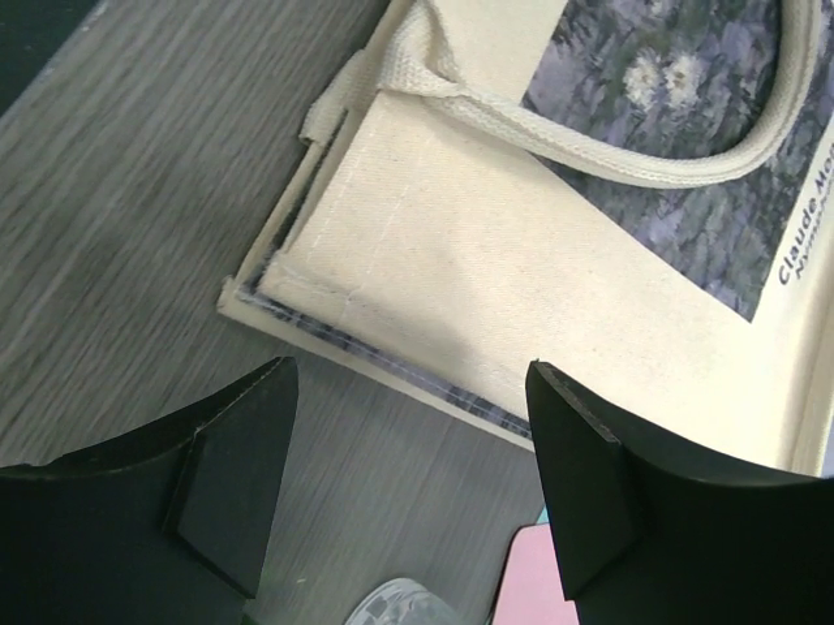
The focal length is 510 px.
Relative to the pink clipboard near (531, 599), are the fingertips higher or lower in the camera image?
Higher
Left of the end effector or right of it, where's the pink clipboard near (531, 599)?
Right
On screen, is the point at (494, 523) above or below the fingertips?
Below
